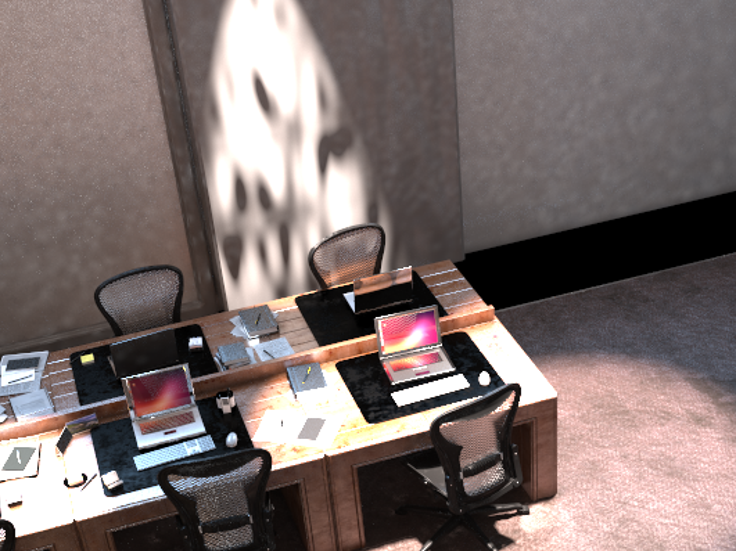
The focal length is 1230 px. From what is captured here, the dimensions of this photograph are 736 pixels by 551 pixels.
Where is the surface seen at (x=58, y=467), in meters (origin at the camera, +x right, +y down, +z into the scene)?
(-1.71, 1.06, 6.71)

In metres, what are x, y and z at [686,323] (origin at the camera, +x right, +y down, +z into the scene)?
(2.26, 0.34, 8.78)

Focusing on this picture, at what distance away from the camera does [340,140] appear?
8814mm

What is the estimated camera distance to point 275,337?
25.3ft

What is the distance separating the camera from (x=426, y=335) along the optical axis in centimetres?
736

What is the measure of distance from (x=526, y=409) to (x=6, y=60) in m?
4.13

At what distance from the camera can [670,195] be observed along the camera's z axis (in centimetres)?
1032

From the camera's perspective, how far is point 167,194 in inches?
352

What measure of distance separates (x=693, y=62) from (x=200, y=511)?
5667 millimetres

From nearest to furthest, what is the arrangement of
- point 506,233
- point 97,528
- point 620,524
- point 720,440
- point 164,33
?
1. point 97,528
2. point 620,524
3. point 720,440
4. point 164,33
5. point 506,233

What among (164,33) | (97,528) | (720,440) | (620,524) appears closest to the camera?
(97,528)

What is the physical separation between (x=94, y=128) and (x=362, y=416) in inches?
121

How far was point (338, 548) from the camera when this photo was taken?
22.9 ft

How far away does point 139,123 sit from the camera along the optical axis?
341 inches

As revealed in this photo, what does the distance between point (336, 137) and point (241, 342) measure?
1970 mm

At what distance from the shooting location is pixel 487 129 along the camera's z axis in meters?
9.51

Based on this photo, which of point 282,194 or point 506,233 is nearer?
point 282,194

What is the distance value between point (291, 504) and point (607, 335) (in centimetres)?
281

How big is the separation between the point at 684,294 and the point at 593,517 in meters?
2.61

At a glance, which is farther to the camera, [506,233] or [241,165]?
[506,233]

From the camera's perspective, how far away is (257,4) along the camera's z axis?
322 inches

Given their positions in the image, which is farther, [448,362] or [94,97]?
[94,97]

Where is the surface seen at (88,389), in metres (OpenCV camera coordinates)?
(-1.69, 0.69, 7.35)
